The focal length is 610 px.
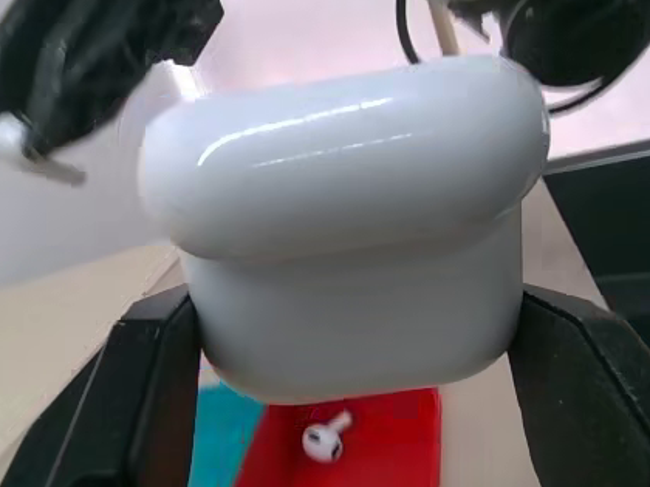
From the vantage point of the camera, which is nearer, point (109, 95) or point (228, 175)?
point (228, 175)

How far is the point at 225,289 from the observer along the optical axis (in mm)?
84

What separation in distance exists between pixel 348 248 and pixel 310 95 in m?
0.020

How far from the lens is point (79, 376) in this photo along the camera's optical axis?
2.67 inches

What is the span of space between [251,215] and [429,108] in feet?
0.079

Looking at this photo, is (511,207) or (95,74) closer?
(511,207)

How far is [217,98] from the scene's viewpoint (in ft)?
0.258

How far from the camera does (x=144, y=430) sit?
0.062 m

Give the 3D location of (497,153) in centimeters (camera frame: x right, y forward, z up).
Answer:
(2.0, 7.2, 1.0)

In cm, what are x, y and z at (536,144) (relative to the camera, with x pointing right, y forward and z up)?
(2.5, 7.4, 1.2)

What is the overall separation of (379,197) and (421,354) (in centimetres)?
2.9

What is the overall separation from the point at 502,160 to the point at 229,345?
0.045 metres

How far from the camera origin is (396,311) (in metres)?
0.087

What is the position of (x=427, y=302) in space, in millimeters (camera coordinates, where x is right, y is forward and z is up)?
(14, 86, -8)

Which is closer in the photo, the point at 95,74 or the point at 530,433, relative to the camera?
the point at 530,433

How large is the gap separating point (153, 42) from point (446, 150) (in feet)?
0.385

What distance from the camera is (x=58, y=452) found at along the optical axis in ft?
0.192

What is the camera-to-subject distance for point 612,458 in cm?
6.6

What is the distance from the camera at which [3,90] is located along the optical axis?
0.141m

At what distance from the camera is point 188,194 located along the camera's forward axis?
71 millimetres

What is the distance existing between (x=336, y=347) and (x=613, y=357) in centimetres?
3.7
